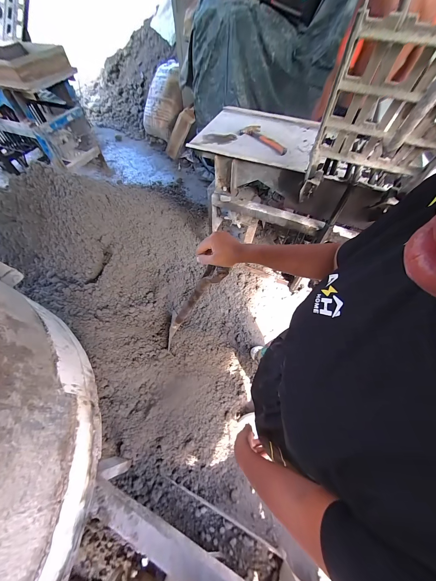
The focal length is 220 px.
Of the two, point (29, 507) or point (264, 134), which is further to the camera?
point (264, 134)

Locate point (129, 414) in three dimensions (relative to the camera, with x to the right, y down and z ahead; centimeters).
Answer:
(-40.9, 57.1, 101.7)

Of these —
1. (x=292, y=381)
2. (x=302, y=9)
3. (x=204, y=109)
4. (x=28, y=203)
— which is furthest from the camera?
(x=204, y=109)

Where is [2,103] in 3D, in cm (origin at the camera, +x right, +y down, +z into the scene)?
(-171.8, -149.5, 176.2)

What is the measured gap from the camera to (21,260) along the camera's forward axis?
132.4 centimetres

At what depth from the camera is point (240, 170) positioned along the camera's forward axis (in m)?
1.168

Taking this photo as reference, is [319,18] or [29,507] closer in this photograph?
[29,507]

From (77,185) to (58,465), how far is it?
1.226 meters

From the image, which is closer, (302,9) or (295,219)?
(295,219)

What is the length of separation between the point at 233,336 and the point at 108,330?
28.72 inches

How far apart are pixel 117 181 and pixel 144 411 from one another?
7.667ft

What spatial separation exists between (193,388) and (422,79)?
4.500 ft

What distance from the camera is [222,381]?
125.8cm

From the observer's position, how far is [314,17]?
4.718 ft

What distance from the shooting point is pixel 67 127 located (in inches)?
81.07

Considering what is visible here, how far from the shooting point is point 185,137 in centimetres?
241.9

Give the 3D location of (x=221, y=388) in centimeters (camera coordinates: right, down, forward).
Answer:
(2.2, 54.7, 123.8)

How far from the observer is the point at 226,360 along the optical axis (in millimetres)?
1322

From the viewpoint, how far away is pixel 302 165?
104.9cm

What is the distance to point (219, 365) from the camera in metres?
1.281

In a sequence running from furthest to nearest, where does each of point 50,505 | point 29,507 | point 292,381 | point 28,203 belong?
1. point 28,203
2. point 50,505
3. point 29,507
4. point 292,381

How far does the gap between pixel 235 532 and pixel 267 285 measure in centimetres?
134.6

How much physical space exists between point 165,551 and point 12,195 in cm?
177.2
